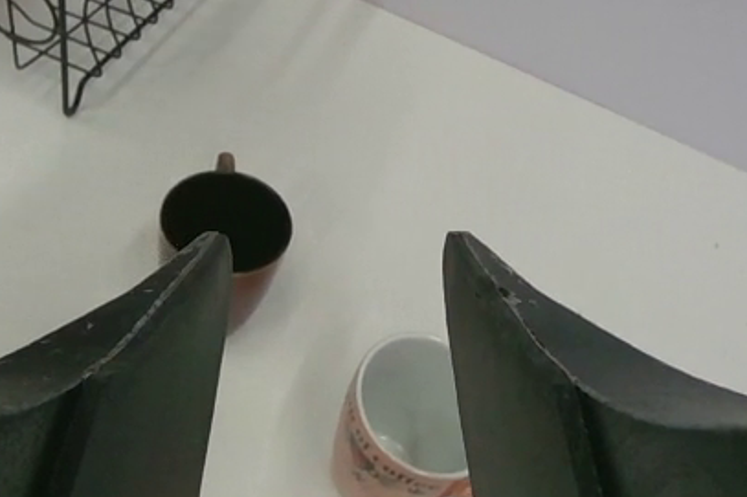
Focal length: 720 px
Input: Is this statement true or false: the salmon mug located at (404,481) is not to the left of the dark brown mug located at (226,202)?
Output: true
Input: If objects were handed over in order from the top of the image to the bottom, which of the dark brown mug located at (226,202) or the salmon mug located at (404,481) would be handed over last?
Output: the salmon mug
Input: To stack the salmon mug located at (404,481) on top of the dark brown mug located at (226,202), which way across the picture must the salmon mug located at (404,481) be moved, left or right?
Output: left
